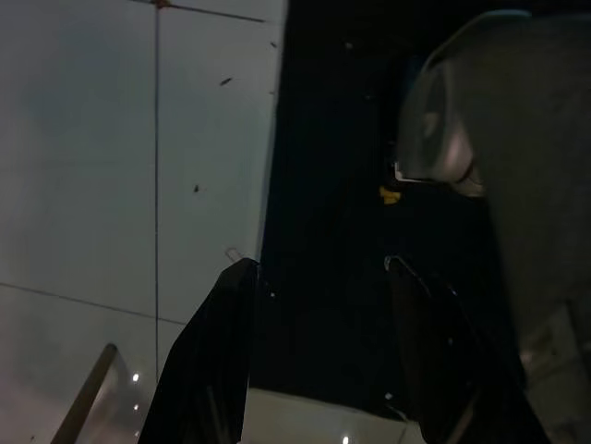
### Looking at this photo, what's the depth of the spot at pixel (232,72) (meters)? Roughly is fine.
The camera is 0.62 m from the spot at pixel (232,72).

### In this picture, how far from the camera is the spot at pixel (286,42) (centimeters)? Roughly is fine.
Its depth is about 59 cm.

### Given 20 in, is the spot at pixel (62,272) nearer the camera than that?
no

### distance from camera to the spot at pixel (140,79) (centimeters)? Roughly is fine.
Somewhere near 66 cm.

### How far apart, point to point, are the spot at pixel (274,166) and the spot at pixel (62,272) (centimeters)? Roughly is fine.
I get 55 cm.

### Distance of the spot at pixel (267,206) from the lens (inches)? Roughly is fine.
It's 27 in away.

